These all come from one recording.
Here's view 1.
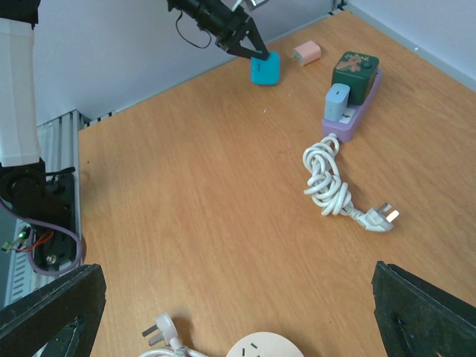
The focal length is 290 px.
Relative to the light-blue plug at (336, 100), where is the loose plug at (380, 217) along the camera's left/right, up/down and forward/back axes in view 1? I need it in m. right: 0.027 m, down: 0.165 m, back: 0.080 m
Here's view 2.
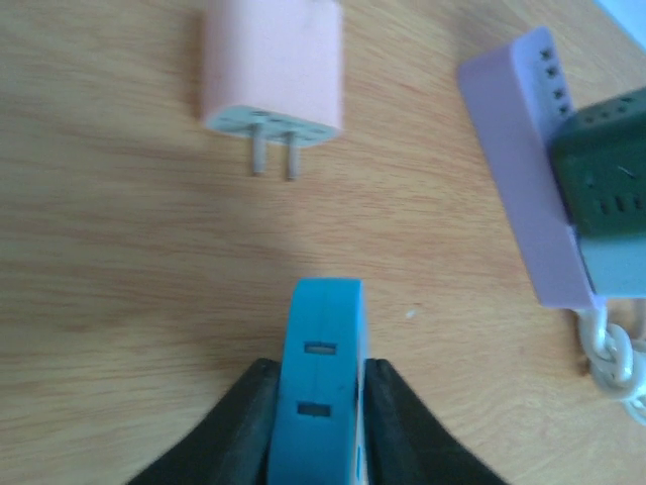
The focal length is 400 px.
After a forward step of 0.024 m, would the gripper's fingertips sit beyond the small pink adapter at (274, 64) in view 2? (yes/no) no
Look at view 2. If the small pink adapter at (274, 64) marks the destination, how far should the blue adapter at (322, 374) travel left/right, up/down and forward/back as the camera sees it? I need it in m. left: 0.014 m, up: 0.078 m, forward: 0.030 m
